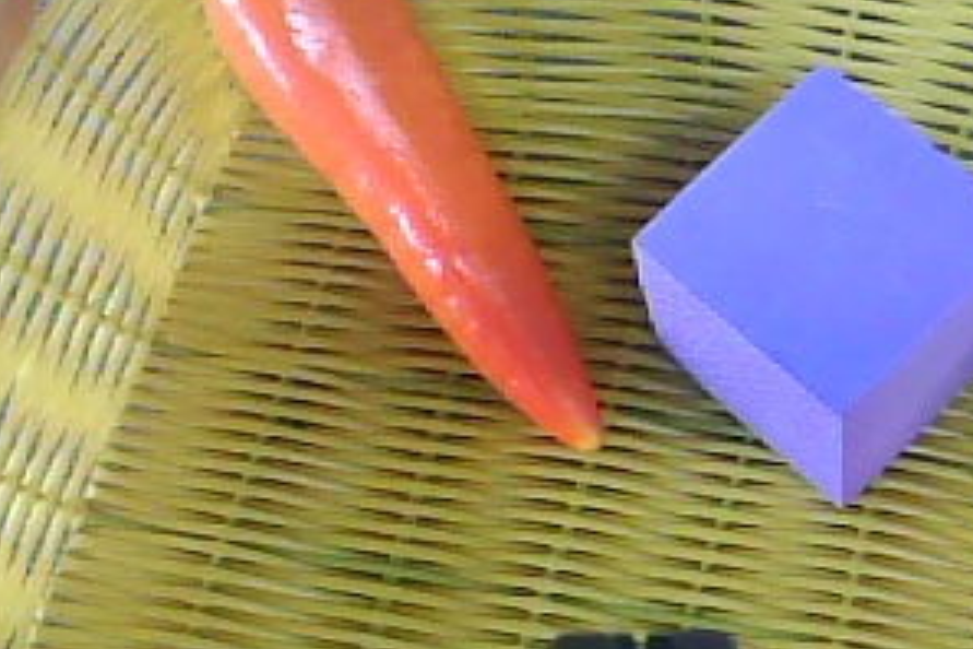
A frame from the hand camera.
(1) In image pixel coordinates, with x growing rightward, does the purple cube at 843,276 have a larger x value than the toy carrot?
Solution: yes
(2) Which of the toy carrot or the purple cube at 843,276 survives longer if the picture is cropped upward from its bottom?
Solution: the toy carrot
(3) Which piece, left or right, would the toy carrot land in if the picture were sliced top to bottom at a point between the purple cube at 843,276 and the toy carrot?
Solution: left
